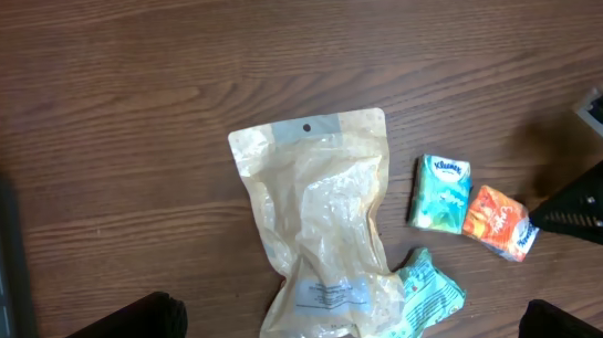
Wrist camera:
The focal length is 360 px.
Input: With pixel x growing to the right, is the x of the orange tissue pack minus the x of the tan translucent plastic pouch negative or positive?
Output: positive
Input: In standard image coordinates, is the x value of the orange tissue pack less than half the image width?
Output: no
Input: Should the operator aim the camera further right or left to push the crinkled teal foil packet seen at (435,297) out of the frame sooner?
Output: left
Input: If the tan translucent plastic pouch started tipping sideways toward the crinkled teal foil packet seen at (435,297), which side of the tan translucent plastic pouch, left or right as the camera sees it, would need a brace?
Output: right
